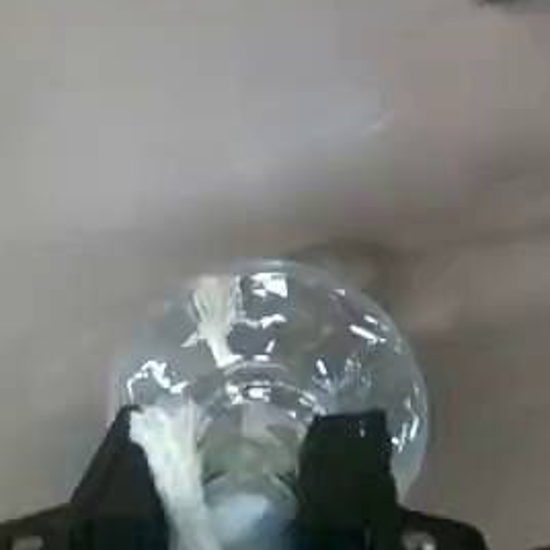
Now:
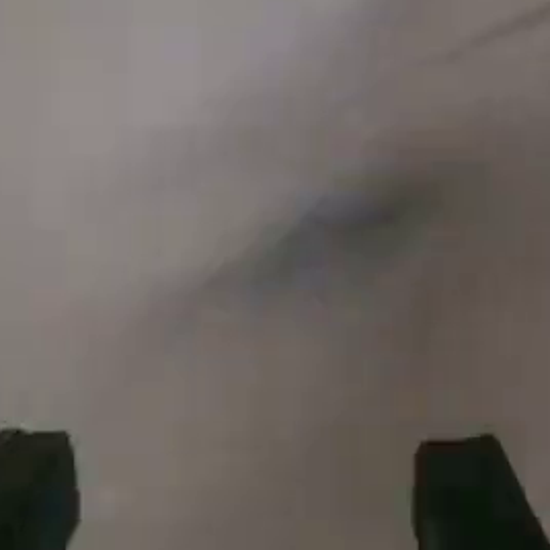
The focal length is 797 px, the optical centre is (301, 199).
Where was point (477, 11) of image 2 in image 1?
[527, 193]
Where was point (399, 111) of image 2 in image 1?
[395, 295]
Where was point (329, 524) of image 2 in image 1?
out of view
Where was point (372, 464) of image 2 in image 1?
out of view
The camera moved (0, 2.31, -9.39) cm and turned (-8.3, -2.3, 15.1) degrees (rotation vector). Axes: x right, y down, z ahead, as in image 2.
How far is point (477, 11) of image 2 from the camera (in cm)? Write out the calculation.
Same point in image 1: (527, 193)
Lens distortion: small
Corrected for the turn = (527, 193) rotated by (8.3, 2.3, -15.1) degrees = (541, 12)
Shift in x = 541 − 477 = 64 px
Pixels from centre = 541 − 301 = 240 px
Depth = (focal length × move right − pixels from centre × move ahead) ÷ shift = (797 × 0 − 240 × (-9.39)) ÷ 64 = (0 − (-2253.6)) ÷ 64 = 2253.6 ÷ 64 = 35.2 cm
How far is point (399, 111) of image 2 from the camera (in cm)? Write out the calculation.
Same point in image 1: (395, 295)
Lens distortion: small
Corrected for the turn = (395, 295) rotated by (8.3, 2.3, -15.1) degrees = (433, 149)
Shift in y = 149 − 111 = 38 px
Pixels from centre = 149 − 199 = -50 px
Depth = (focal length × move down − pixels from centre × move ahead) ÷ shift = (797 × 2.31 − (-50) × (-9.39)) ÷ 38 = (1841.07 − 469.5) ÷ 38 = 1371.57 ÷ 38 = 36.1 cm
